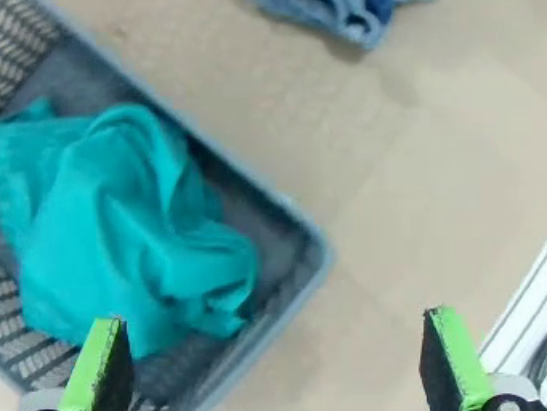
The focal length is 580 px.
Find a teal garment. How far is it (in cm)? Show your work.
Location: (109, 214)
Edges: (96, 115), (156, 352)
Size in the image = √((156 - 96)² + (352 - 115)²) = 244 px
Actual size ≈ 17.8 cm
Distance from the camera = focal length × actual size / size in the image = 580 × 17.8 / 244 = 42.3 cm
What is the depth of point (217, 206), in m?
0.466
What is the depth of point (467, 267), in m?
0.455
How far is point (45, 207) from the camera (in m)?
0.387
